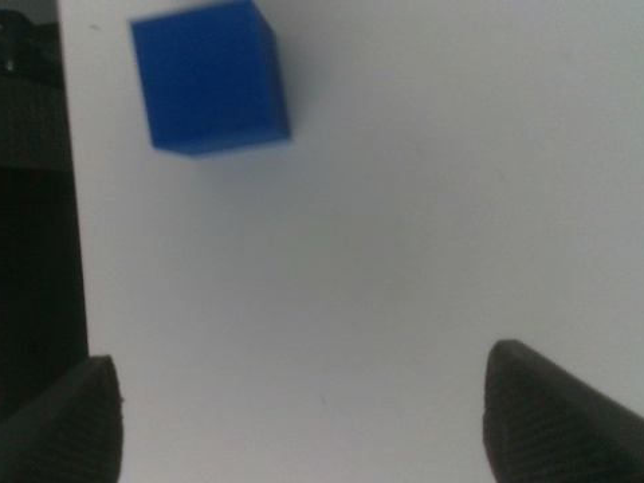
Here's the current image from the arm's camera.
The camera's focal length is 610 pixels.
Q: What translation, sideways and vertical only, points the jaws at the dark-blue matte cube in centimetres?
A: Left by 4 centimeters, up by 5 centimeters.
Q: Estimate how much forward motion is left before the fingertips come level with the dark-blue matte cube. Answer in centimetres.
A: About 14 centimeters.
